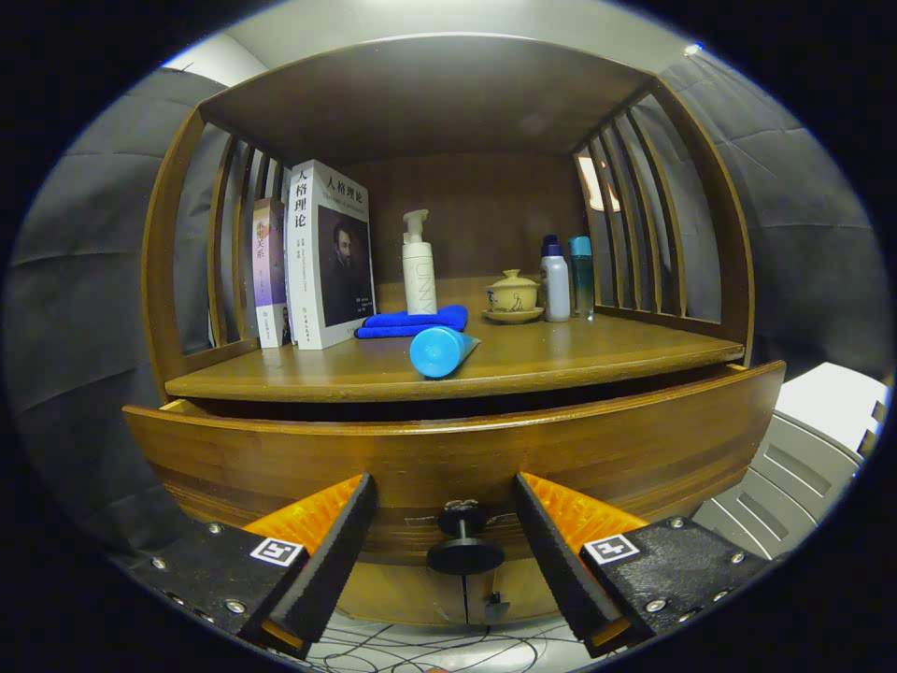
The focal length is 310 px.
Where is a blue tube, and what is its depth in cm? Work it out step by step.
Location: (442, 350)
Endpoints: (419, 333), (460, 366)
Span in pixels = √((460 - 419)² + (366 - 333)²) = 53 px
Real span ≈ 3.3 cm
Depth = focal length · real span / span in pixels = 310 · 3.3 / 53 = 19.3 cm
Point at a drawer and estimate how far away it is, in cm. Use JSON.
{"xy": [452, 448], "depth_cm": 13.7}
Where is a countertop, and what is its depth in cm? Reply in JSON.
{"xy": [565, 360], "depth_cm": 20.8}
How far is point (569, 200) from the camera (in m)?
0.478
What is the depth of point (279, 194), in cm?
39.8
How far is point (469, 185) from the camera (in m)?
0.479
